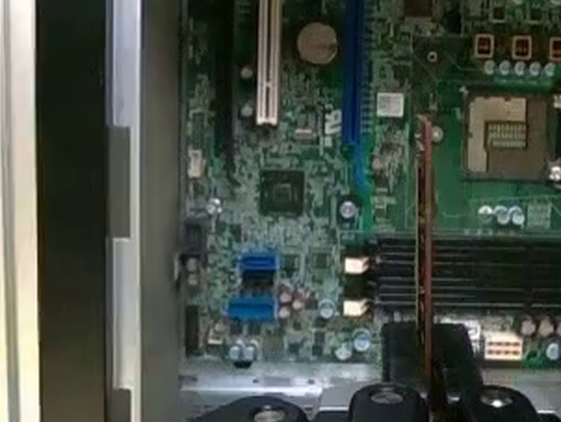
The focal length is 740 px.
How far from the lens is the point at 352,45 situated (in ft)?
1.14

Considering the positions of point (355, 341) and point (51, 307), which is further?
point (355, 341)

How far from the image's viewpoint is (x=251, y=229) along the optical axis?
1.225ft

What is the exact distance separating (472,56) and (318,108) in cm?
8.0

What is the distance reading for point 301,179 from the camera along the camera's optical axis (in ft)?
1.20

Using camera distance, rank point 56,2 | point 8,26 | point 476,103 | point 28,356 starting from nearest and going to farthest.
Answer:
point 56,2 → point 476,103 → point 8,26 → point 28,356

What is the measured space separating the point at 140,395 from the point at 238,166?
15.8cm

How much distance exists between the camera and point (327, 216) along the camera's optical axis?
1.209 ft

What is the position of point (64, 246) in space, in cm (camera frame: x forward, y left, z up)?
(21.7, 6.0, -0.9)

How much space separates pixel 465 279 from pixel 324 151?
0.311 ft

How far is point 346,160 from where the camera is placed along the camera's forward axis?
0.36 meters

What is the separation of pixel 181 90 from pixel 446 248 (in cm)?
15.2

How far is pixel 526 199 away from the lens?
35.8cm

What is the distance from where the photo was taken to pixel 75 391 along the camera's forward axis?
224 mm

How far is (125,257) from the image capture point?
22.2 cm

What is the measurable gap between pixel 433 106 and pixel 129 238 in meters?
0.19

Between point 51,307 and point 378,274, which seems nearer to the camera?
point 51,307

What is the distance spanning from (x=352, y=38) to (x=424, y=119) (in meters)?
0.05

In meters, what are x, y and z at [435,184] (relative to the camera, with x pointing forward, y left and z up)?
(0.361, -0.077, 0.013)

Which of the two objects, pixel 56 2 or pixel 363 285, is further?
pixel 363 285

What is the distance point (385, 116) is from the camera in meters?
0.36

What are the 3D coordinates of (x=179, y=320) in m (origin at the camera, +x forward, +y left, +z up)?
(0.378, 0.049, -0.053)

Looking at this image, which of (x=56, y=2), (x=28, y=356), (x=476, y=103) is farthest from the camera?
(x=28, y=356)
